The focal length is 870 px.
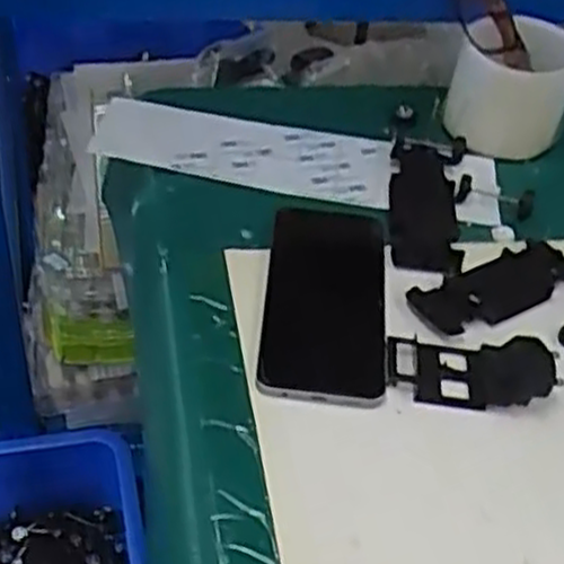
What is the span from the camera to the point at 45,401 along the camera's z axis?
0.991 m

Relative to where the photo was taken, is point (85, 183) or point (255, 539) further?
point (85, 183)

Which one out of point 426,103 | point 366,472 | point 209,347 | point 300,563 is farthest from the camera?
point 426,103

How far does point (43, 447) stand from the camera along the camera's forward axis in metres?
0.990

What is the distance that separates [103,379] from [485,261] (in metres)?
0.514

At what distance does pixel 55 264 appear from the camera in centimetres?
85.0

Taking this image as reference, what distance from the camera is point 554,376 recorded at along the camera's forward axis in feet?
1.642

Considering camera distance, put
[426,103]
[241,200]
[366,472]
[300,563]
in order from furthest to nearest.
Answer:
[426,103]
[241,200]
[366,472]
[300,563]

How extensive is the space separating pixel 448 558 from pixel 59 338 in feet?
1.938

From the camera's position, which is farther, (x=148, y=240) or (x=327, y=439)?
(x=148, y=240)

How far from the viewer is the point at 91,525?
1056 mm

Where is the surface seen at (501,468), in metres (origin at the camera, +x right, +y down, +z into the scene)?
(0.121, 0.103, 0.478)

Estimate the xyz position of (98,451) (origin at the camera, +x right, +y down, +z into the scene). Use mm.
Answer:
(-216, 200, 1008)

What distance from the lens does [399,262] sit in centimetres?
58.3

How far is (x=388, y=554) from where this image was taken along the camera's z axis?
0.431 meters

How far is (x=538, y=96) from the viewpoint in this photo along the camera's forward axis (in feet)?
2.194

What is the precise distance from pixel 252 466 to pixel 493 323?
0.189 m

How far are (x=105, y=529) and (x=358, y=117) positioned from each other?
0.623 m

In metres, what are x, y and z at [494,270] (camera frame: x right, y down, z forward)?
(0.140, -0.007, 0.588)

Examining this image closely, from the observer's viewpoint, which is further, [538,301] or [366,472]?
[538,301]

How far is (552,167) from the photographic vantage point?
0.692 metres

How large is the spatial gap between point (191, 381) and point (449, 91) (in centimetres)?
33.5

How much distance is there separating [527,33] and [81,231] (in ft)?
1.497
